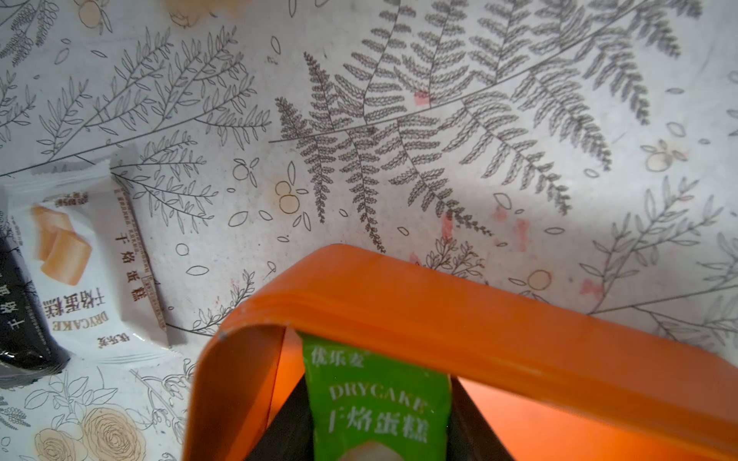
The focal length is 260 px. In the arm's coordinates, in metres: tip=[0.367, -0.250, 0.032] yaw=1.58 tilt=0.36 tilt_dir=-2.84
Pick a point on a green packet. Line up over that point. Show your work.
Green packet: at (380, 402)
Going straight down, the gripper lands at: (373, 378)
Gap right in the image ~ 0.005 m
Gap up in the image ~ 0.014 m (measured parallel to the ground, though from here the point appears below the landing spot)
Image right, in the arm's axes = (cos(yaw), sin(yaw)) = (cos(1.58), sin(1.58)) = (-0.009, 1.000)
Image up, in the arm's axes = (-sin(yaw), cos(yaw)) = (-1.000, -0.009)
Move = gap right * image right + gap up * image up = 0.005 * (-0.009, 1.000) + 0.014 * (-1.000, -0.009) = (-0.014, 0.005) m
Target = tip + move = (0.367, -0.250) + (-0.014, 0.005) = (0.353, -0.245) m
Distance to move = sqrt((-0.014)**2 + 0.005**2) = 0.015 m
Lined up before the move (within 0.02 m)? 0.015 < 0.02, so yes
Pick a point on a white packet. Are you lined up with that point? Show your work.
White packet: at (75, 229)
Going straight down, the gripper lands at: (373, 378)
Gap right in the image ~ -0.122 m
Gap up in the image ~ 0.050 m
Image right, in the arm's axes = (cos(yaw), sin(yaw)) = (cos(1.58), sin(1.58)) = (-0.009, 1.000)
Image up, in the arm's axes = (-sin(yaw), cos(yaw)) = (-1.000, -0.009)
Move = gap right * image right + gap up * image up = -0.122 * (-0.009, 1.000) + 0.050 * (-1.000, -0.009) = (-0.049, -0.122) m
Target = tip + move = (0.367, -0.250) + (-0.049, -0.122) = (0.318, -0.372) m
Distance to move = sqrt((-0.049)**2 + (-0.122)**2) = 0.131 m
Lined up (within 0.02 m)? 0.131 >= 0.02, so no
